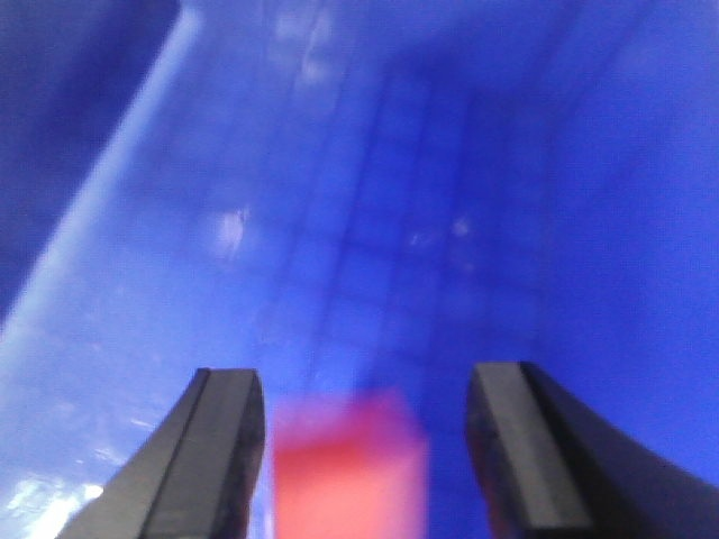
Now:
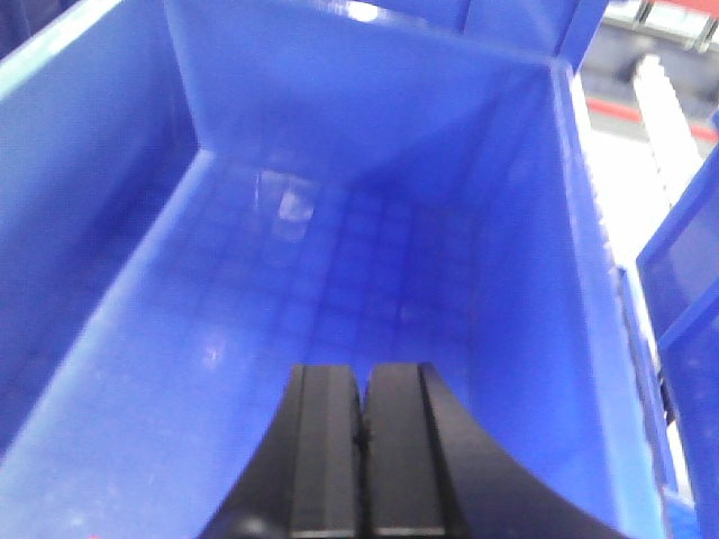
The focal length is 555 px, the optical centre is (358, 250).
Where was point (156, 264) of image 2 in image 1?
[125, 181]
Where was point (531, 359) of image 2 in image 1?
[658, 375]
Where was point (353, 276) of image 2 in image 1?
[387, 200]
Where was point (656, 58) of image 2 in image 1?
out of view
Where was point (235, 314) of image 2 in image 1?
[231, 255]
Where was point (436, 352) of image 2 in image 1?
[494, 308]
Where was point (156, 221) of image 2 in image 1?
[125, 118]
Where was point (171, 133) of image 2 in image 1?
out of view
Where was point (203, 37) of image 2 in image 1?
out of view
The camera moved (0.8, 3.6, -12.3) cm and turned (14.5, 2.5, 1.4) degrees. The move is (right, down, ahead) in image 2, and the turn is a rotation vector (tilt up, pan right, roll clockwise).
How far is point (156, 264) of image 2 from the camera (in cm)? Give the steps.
Match in image 1: (125, 181)
Lens distortion: small
Without the rotation = (125, 181) rotated by (-14.5, -2.5, -1.4) degrees = (95, 328)
Shift in y = 328 - 264 = 64 px
Pixels from centre = 328 - 250 = 78 px
Depth = (focal length * move down - pixels from centre * move ahead) / shift = (555 * 3.6 - 78 * (-12.3)) / 64 = (1998 - (-959.4)) / 64 = 2957.4 / 64 = 46.2 cm
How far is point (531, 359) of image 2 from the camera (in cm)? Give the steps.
Match in image 1: (658, 375)
Lens distortion: small
Without the rotation = (658, 375) rotated by (-14.5, -2.5, -1.4) degrees = (658, 522)
Shift in y = 522 - 359 = 163 px
Pixels from centre = 522 - 250 = 272 px
Depth = (focal length * move down - pixels from centre * move ahead) / shift = (555 * 3.6 - 272 * (-12.3)) / 163 = (1998 - (-3345.6)) / 163 = 5343.6 / 163 = 32.8 cm
